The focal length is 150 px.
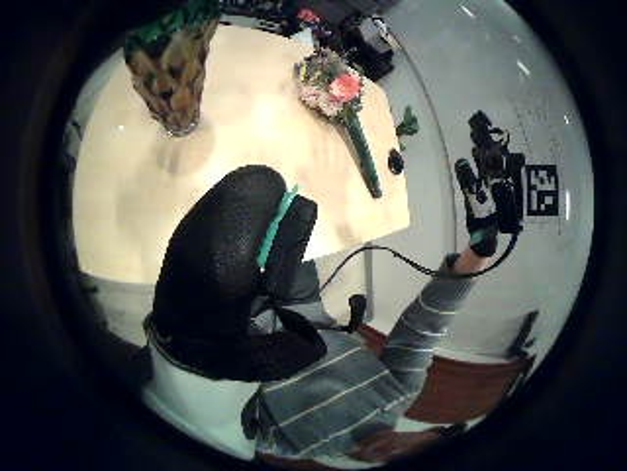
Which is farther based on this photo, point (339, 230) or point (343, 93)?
point (339, 230)

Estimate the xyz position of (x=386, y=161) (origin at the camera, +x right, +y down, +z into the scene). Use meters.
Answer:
(0.245, -0.172, 0.579)

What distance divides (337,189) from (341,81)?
0.898ft

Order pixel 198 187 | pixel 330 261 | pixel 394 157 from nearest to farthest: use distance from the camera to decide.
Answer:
pixel 198 187
pixel 394 157
pixel 330 261

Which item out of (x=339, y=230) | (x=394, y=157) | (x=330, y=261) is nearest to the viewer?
(x=339, y=230)

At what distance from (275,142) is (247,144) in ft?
0.203

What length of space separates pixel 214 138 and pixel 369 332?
219.4cm

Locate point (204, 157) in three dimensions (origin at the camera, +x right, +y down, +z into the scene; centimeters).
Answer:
(-22.7, -8.6, 22.1)

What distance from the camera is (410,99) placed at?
0.919m

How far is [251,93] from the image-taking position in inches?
10.75

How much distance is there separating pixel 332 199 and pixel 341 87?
276 millimetres

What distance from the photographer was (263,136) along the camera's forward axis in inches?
11.58

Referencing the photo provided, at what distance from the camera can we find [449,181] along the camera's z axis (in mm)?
864

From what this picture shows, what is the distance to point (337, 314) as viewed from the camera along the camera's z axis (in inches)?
52.55

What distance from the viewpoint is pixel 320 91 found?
0.300 metres

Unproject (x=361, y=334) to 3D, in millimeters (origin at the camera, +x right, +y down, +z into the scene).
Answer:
(432, 1613, 1435)

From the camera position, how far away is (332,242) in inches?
15.40

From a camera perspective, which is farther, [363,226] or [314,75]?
[363,226]

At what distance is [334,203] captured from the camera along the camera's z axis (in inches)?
15.80

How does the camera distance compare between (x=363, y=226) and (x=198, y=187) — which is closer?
(x=198, y=187)

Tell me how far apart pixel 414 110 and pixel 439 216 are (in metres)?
0.843

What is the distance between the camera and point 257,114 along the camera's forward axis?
0.285 m

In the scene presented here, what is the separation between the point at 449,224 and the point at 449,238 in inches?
4.39
